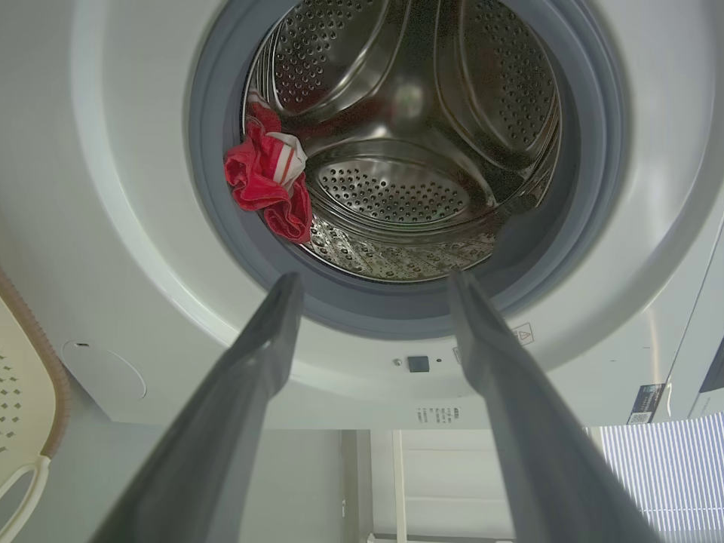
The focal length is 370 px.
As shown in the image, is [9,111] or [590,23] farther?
[9,111]

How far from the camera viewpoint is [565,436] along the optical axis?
0.061 meters

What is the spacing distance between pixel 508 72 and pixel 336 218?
39.6 cm

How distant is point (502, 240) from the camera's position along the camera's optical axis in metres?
0.388

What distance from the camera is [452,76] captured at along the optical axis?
58.6cm

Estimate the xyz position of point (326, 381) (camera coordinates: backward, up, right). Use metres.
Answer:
(-0.430, -0.126, -0.041)

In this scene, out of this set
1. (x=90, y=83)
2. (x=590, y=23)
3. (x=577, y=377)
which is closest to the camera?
(x=590, y=23)

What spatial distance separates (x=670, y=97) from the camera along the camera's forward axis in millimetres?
236

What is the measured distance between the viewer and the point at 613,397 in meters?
0.373

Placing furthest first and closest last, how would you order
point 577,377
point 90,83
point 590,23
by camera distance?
1. point 577,377
2. point 90,83
3. point 590,23

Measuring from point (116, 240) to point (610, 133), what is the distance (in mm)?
427

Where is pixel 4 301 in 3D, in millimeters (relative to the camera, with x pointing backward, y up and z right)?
(-330, -26, -314)

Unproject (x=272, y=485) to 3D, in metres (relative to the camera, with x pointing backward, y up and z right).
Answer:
(-1.050, -0.594, -0.248)

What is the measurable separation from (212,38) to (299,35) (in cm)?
40.3

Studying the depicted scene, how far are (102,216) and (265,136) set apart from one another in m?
0.168

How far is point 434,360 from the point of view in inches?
16.00

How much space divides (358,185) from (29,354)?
54.1cm

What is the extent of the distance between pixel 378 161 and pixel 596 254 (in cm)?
46.2

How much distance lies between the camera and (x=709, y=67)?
0.717ft

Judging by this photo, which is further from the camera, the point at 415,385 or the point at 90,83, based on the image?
the point at 415,385

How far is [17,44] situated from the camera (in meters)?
0.267

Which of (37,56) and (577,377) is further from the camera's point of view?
(577,377)

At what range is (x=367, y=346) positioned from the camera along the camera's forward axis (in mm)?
411
